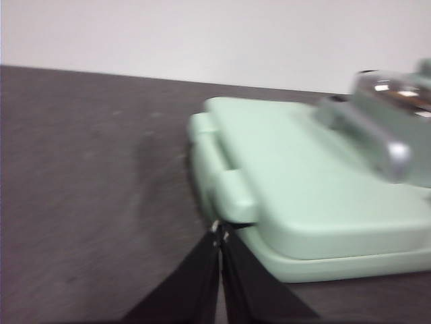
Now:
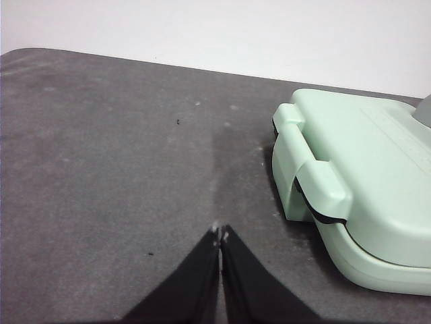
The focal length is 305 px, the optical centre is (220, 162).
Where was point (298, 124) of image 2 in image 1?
[212, 134]
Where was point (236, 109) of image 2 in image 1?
[158, 117]
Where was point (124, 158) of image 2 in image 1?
[37, 180]
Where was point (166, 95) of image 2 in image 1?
[81, 106]
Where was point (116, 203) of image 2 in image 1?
[30, 232]
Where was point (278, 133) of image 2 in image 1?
[193, 144]
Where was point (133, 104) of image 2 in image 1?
[44, 118]
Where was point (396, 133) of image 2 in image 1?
[296, 138]
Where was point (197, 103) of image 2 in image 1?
[116, 113]
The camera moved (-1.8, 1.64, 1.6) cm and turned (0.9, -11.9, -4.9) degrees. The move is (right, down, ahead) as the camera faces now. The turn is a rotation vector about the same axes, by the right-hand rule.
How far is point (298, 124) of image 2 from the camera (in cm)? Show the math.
Same point in image 1: (212, 134)
Lens distortion: small
Without the rotation = (212, 134) rotated by (-0.9, 11.9, 4.9) degrees = (278, 141)
Disparity in x = 278 - 298 = -20 px
Pixels from centre = 278 - 220 = 58 px
Depth = (focal length * move right - pixels from centre * move ahead) / disparity = (305 * (-1.8) - 58 * 1.6) / (-20) = (-549 - 92.8) / (-20) = -641.8 / (-20) = 32.1 cm
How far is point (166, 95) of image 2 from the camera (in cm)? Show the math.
Same point in image 1: (81, 106)
Lens distortion: small
Without the rotation = (81, 106) rotated by (-0.9, 11.9, 4.9) degrees = (157, 106)
Disparity in y = 106 - 95 = 11 px
Pixels from centre = 106 - 162 = -56 px
Depth = (focal length * move down - pixels from centre * move ahead) / disparity = (305 * 1.64 - (-56) * 1.6) / 11 = (500.2 - (-89.6)) / 11 = 589.8 / 11 = 53.6 cm
